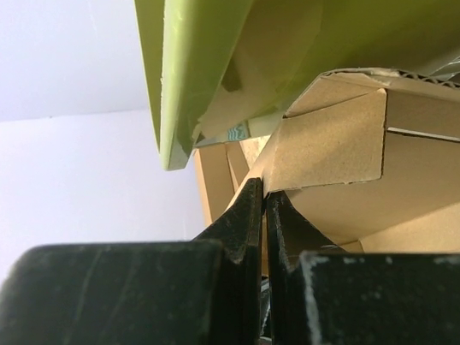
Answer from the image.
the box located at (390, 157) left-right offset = right: 5.3 centimetres
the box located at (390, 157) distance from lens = 14.1 centimetres
